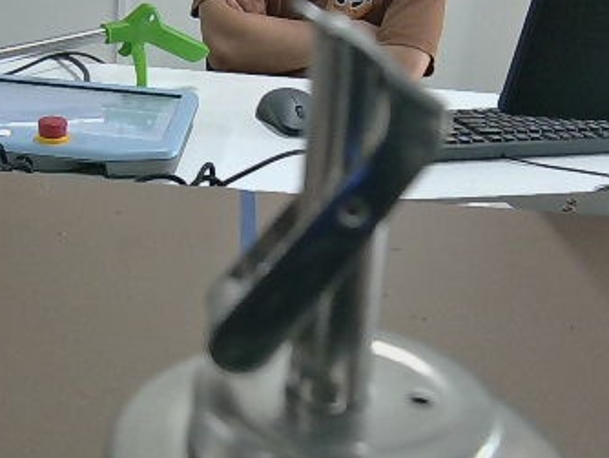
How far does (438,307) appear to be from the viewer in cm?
46.7

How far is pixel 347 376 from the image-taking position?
166 mm

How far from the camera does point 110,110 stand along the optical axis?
93.3cm

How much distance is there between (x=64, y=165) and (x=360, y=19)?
0.769 m

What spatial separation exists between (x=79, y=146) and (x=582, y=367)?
549 mm

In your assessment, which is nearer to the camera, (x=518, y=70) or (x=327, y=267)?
(x=327, y=267)

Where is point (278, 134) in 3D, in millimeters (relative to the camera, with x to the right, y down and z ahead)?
(-32, -115, 1018)

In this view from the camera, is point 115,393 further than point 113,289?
No

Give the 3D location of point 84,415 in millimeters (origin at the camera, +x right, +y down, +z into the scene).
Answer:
(-92, 78, 348)

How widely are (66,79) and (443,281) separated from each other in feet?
2.328

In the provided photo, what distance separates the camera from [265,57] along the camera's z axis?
1391 millimetres

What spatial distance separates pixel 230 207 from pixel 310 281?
0.402 meters

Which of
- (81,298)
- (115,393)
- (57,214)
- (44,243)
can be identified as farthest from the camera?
(57,214)

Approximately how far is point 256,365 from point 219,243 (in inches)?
13.52

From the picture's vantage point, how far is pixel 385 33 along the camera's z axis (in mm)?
1425

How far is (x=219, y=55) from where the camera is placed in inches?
55.39

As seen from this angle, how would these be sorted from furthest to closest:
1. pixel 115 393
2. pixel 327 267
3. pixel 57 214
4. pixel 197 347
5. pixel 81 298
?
pixel 57 214
pixel 81 298
pixel 197 347
pixel 115 393
pixel 327 267

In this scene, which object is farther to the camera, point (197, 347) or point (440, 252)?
point (440, 252)

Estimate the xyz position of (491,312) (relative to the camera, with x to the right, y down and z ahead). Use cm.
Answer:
(10.2, 4.6, 47.0)

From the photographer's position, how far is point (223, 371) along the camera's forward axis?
0.168 m

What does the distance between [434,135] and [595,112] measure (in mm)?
616

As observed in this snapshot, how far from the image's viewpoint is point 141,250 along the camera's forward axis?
19.02 inches

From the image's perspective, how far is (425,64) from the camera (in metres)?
1.443
